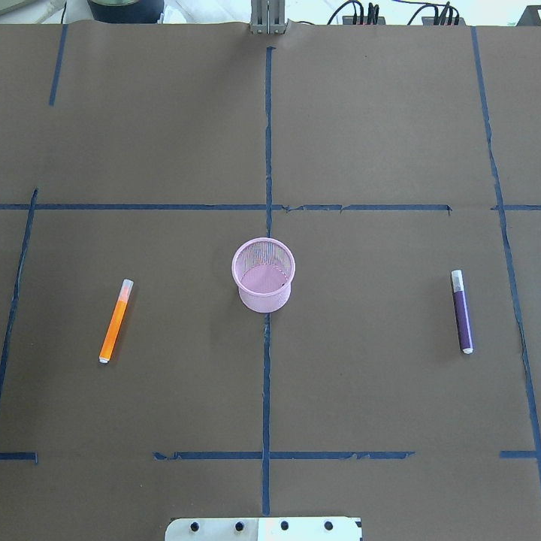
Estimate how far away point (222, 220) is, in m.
0.89
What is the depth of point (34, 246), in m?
0.86
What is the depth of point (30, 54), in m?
1.01
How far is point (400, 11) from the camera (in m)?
1.20
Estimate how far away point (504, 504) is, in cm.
73.5
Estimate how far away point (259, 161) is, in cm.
93.0
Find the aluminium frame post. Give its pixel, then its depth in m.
(267, 16), 0.990 m
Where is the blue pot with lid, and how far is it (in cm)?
(114, 11), 109.9 cm
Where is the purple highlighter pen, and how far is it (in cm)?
(463, 319), 82.4 cm
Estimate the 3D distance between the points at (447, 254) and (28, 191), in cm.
71.7
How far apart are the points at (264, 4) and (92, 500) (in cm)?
87.3
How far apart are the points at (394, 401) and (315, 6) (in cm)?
90.1
